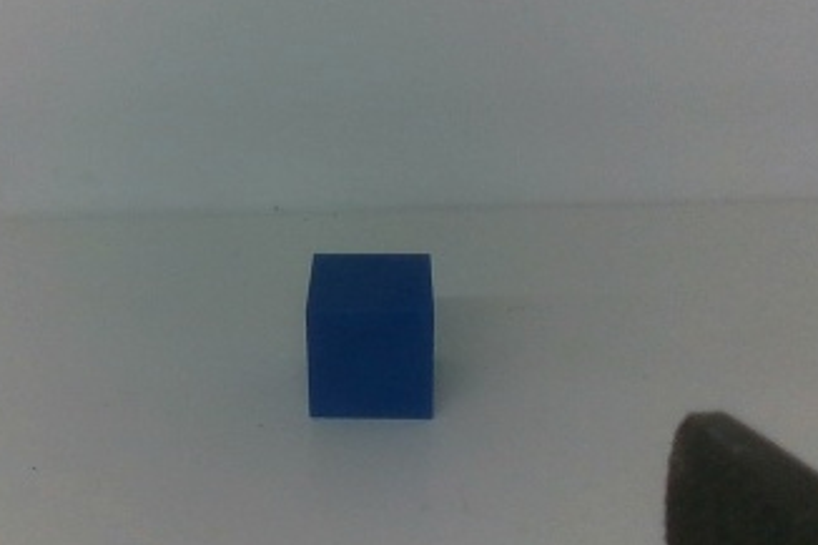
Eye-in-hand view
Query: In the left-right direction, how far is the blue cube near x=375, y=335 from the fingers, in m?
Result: right by 0.032 meters
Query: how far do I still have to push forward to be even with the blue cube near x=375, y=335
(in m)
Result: around 0.291 meters
